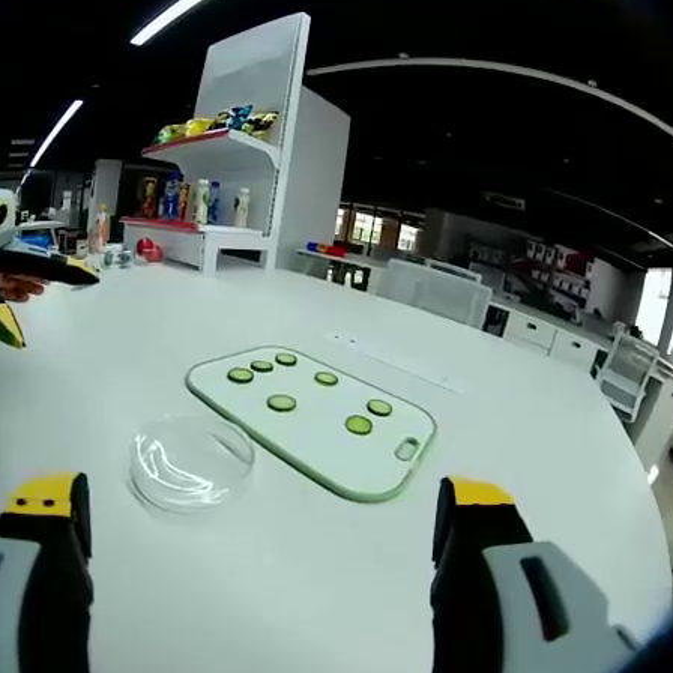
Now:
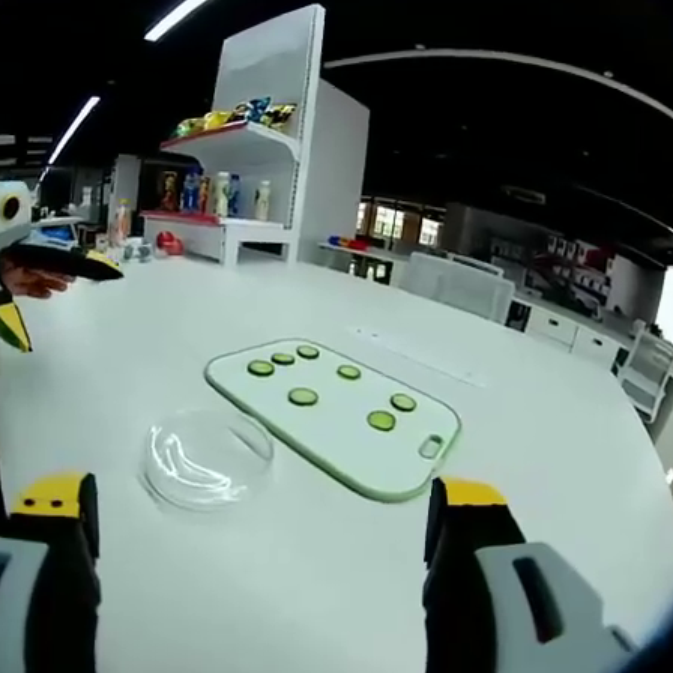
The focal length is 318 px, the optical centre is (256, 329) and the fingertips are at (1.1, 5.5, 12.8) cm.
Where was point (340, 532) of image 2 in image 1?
[320, 532]
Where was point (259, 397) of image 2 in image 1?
[238, 403]
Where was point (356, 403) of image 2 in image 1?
[334, 408]
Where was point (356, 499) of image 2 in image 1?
[335, 500]
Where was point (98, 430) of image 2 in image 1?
[81, 432]
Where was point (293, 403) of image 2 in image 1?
[272, 409]
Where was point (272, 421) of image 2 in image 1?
[252, 426]
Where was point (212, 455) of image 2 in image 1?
[195, 460]
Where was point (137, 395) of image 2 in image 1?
[120, 401]
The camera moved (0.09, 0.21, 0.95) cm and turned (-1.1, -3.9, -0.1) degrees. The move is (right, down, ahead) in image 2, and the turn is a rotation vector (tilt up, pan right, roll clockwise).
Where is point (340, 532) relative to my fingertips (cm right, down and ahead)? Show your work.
In image 1: (320, 532)
Lens distortion: too large to triangulate
Depth by eye ≈ 18.5 cm
Right of the camera ≈ 5.9 cm
Down from the camera ≈ 14.4 cm
Offset = (right, down, depth) - fingertips = (5.9, 14.4, 18.5) - (1.1, 5.5, 12.8) = (4.8, 8.9, 5.7) cm
Is that point where the fingertips would close? no
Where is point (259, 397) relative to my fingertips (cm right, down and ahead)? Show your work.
In image 1: (238, 403)
Lens distortion: small
Without the rotation = (238, 403) rotated by (1.1, 3.9, 0.1) degrees = (260, 396)
Disparity in x = 260 - 259 = 1 px, too small to triangulate
Depth by eye ≈ 33.4 cm
Right of the camera ≈ 0.3 cm
Down from the camera ≈ 7.3 cm
Offset = (right, down, depth) - fingertips = (0.3, 7.3, 33.4) - (1.1, 5.5, 12.8) = (-0.8, 1.8, 20.6) cm
Is that point where the fingertips would close? no
